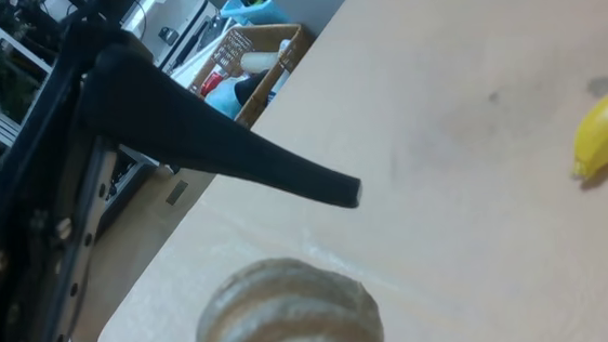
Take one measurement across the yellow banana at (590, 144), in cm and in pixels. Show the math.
Real span ≈ 4.1 cm
Endpoints: (590, 110), (590, 179)
Apparent span = 179 - 110 = 69 px
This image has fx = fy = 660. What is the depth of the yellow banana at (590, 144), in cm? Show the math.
Distance from the camera = focal length * real span / apparent span = 660 * 4.1 / 69 = 39.2 cm
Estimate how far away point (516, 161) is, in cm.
46.0
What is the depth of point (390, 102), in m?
0.607
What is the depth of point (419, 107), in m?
0.572
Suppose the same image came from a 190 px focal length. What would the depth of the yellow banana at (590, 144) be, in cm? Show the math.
Distance from the camera = focal length * real span / apparent span = 190 * 4.1 / 69 = 11.3 cm
